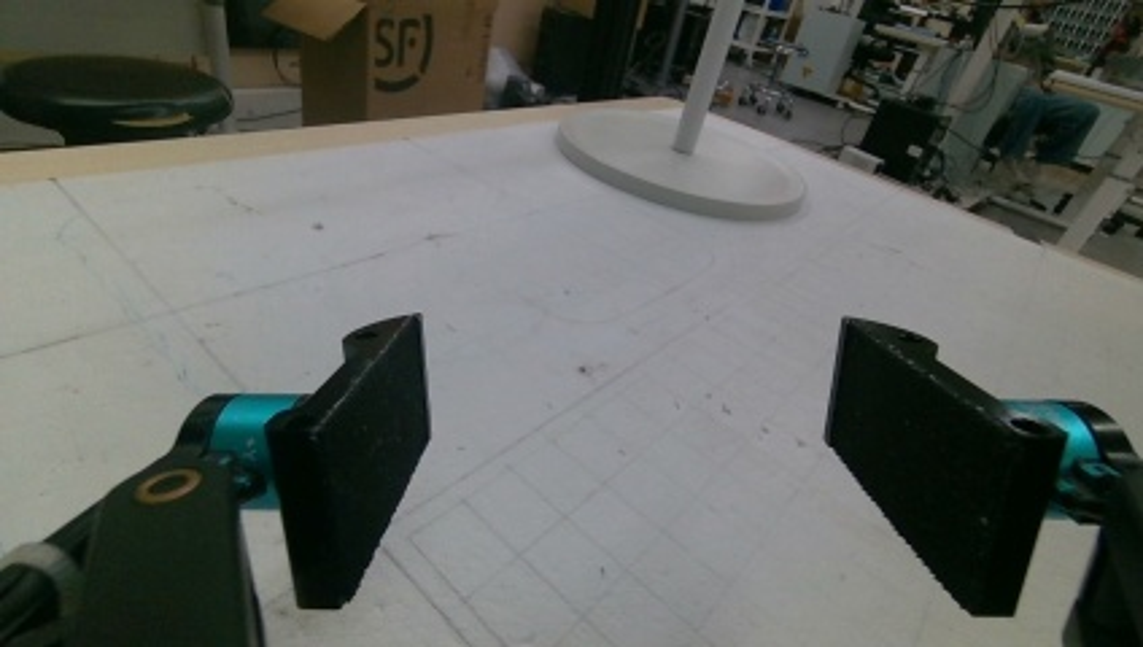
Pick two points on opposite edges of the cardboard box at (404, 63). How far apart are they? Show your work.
True size ≈ 58.3 cm
Endpoints: (303, 63), (486, 63)
Size in the image = 486 − 303 = 183 px
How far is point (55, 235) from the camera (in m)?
0.24
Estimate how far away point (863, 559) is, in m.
0.18
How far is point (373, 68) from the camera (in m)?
1.60
